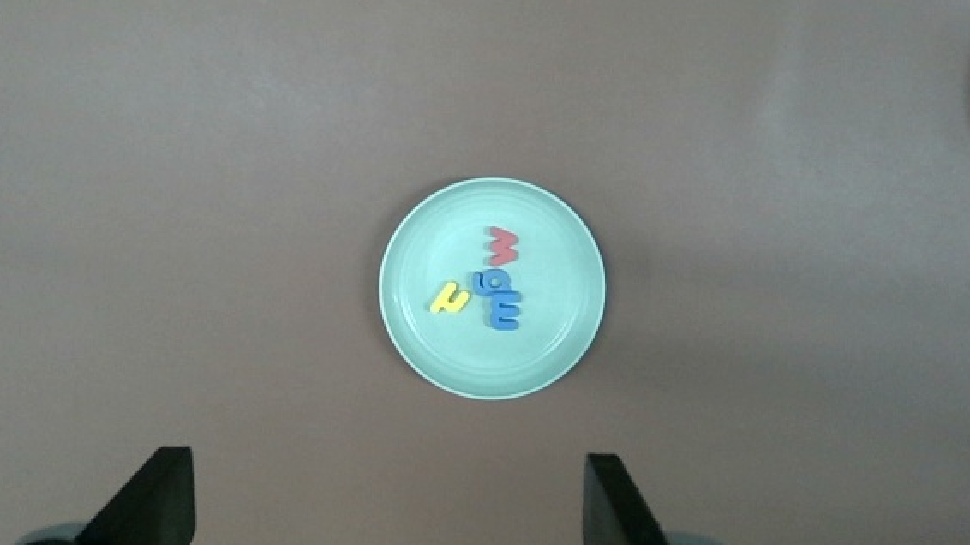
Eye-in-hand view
The estimated width of the green plate at (x=485, y=347) is 201 mm.
